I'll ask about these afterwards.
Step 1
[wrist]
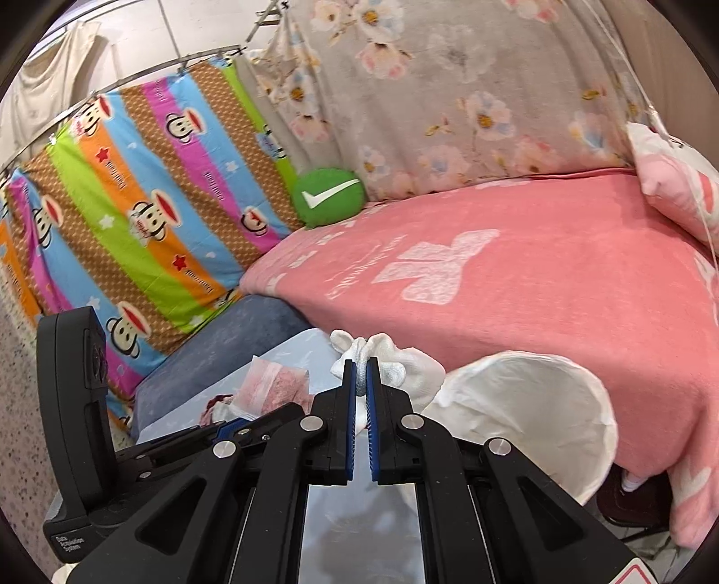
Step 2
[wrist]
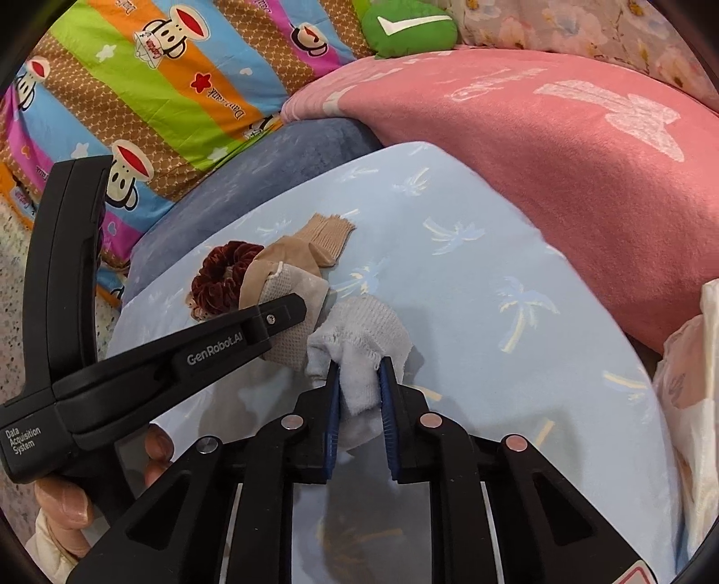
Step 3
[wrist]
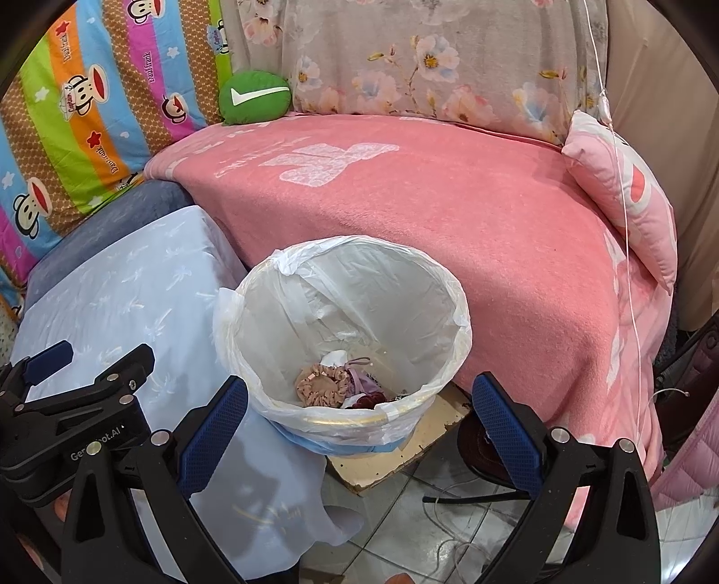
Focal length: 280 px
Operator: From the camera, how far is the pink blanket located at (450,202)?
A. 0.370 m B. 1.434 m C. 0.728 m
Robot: A. 0.370 m
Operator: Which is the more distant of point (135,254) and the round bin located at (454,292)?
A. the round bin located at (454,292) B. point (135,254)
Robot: B. point (135,254)
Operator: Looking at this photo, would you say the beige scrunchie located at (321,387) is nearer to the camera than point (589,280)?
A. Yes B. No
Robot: B. No
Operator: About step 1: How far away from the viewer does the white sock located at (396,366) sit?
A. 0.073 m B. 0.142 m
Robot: B. 0.142 m
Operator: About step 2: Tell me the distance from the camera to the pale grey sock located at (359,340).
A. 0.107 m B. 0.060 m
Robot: A. 0.107 m
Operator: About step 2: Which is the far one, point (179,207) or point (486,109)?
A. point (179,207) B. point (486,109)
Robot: A. point (179,207)
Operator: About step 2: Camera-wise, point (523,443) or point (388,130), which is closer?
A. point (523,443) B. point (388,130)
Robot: A. point (523,443)
